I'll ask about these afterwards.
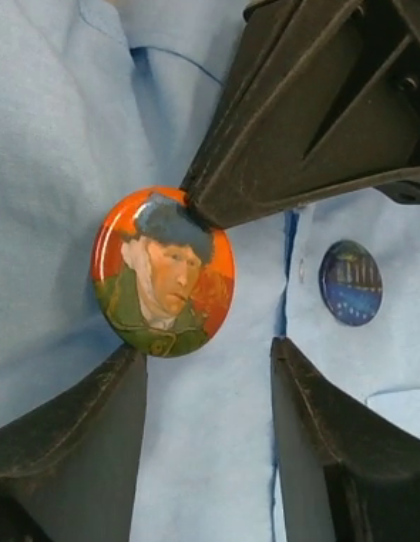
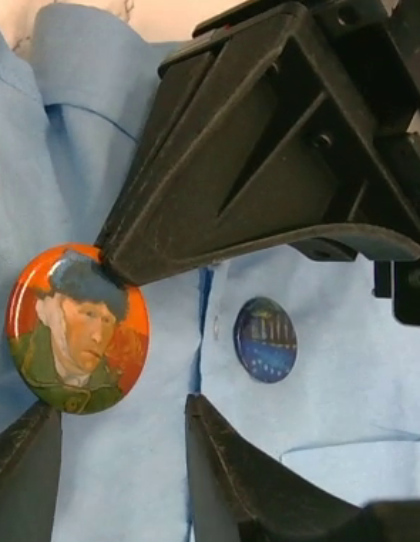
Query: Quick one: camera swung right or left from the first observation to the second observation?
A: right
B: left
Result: A
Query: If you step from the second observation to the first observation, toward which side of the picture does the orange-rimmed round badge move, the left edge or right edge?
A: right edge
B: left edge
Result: A
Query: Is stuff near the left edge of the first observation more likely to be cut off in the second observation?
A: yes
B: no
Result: A
